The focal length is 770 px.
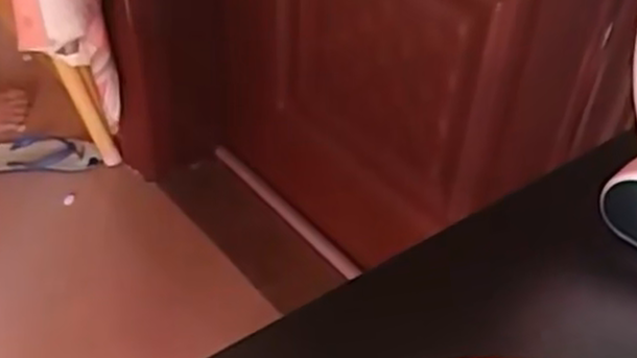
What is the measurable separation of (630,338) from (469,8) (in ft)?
1.975

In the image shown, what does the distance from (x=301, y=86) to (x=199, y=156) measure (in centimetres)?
34.9

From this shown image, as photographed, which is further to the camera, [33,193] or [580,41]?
[33,193]

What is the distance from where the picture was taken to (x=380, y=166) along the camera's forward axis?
50.66 inches

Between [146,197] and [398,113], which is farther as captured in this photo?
[146,197]

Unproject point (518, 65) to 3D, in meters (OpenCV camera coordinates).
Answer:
(0.239, -0.136, 0.914)

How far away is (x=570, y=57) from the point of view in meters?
0.791

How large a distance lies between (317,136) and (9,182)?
2.159 feet

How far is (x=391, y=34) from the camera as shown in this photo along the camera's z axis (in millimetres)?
1123

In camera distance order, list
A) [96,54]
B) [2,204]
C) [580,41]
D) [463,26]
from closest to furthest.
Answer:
1. [580,41]
2. [463,26]
3. [96,54]
4. [2,204]

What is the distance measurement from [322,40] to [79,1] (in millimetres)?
383

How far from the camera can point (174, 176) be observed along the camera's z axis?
1.714 meters

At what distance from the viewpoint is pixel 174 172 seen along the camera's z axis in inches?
67.54

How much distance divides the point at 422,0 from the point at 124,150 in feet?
2.719

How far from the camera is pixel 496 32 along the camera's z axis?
946mm

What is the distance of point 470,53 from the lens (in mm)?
1000

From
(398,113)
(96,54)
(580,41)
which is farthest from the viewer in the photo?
(96,54)

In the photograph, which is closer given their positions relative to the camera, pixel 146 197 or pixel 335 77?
pixel 335 77

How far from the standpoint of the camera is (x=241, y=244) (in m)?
1.638

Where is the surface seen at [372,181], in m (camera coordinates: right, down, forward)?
(0.093, 0.004, 1.328)

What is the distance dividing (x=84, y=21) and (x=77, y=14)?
15 mm

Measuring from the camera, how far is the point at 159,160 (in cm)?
171.6

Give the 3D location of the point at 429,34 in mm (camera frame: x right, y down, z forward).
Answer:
(153, -198, 1058)
